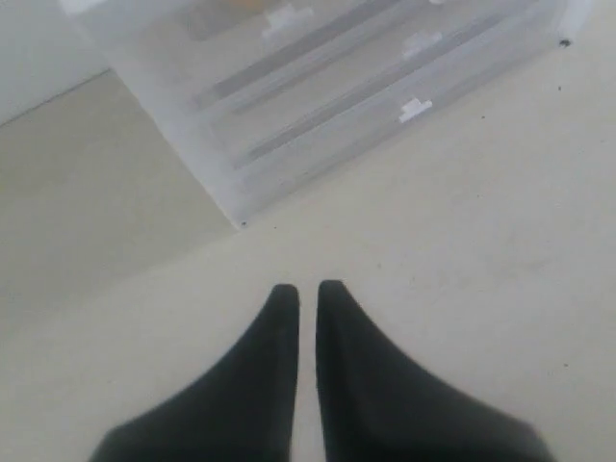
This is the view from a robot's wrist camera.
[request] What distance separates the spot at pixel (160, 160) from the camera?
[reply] about 46.2 cm
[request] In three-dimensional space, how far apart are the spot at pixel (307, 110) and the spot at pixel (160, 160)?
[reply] about 18.7 cm
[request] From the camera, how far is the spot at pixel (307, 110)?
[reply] about 34.3 cm
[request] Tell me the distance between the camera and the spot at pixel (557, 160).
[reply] about 38.7 cm
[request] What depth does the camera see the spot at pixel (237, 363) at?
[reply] about 7.8 cm
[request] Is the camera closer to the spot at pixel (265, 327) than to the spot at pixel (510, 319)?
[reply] yes
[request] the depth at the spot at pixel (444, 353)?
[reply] about 33.9 cm
